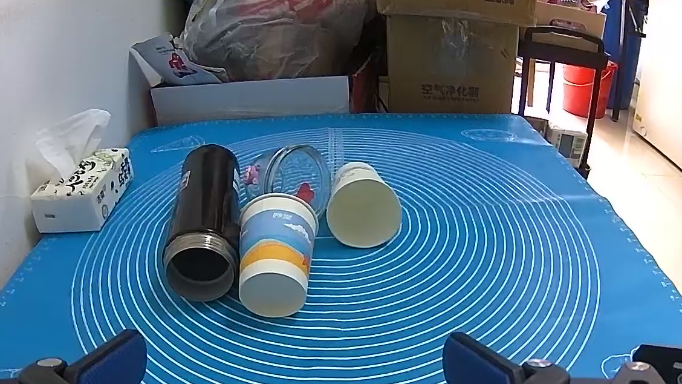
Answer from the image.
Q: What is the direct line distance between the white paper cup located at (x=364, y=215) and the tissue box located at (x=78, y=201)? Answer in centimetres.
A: Straight line: 30.5 cm.
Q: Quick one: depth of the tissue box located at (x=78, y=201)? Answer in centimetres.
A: 45.4 cm.
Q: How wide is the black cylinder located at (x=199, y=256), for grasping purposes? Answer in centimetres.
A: Best guess: 5.7 cm.
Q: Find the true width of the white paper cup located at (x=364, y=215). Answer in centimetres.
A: Probably around 6.7 cm.
